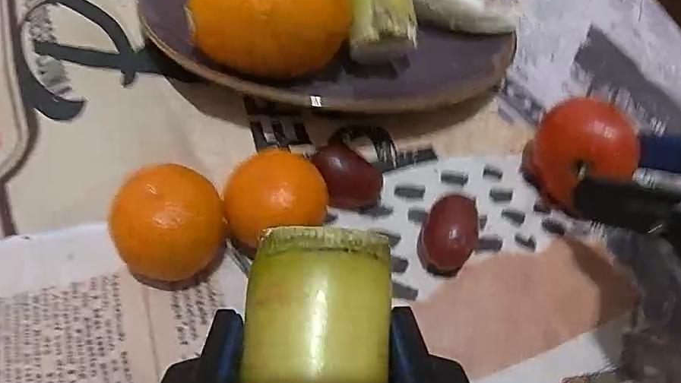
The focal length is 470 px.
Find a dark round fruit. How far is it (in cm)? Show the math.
Position in the image: (452, 225)
Opposite edges: (440, 272), (459, 194)
Span in pixels = √((459 - 440)² + (272 - 194)²) = 80 px
Real span ≈ 2.8 cm
Distance from the camera = focal length · real span / span in pixels = 470 · 2.8 / 80 = 16.4 cm
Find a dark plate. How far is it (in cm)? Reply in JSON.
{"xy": [452, 68], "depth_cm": 20.3}
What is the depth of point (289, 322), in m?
0.099
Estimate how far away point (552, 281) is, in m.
0.161
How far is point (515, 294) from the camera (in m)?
0.156
